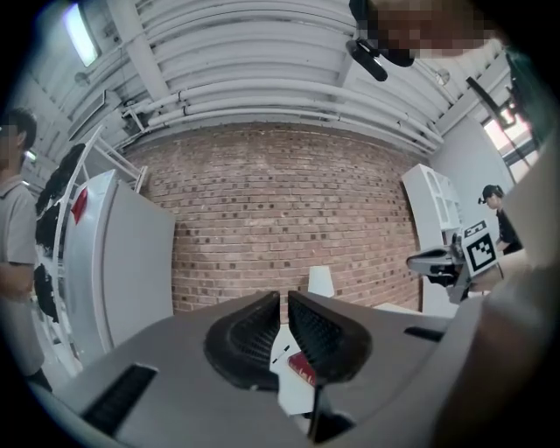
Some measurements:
Checking the point at x=388, y=143 against the point at x=381, y=177, the farther from the camera turns out to be the point at x=388, y=143.
The distance from the camera to the point at x=186, y=215 is 0.890m.
The point at x=221, y=210 appears at a camera distance of 0.921m.
The front-to-back separation from the point at x=354, y=236 back to the point at x=239, y=121 is 0.239m.
Looking through the camera, the point at x=307, y=230 is about 0.932m away.
The 3D distance between the point at x=221, y=210 and the point at x=381, y=177 comes to 1.539m.
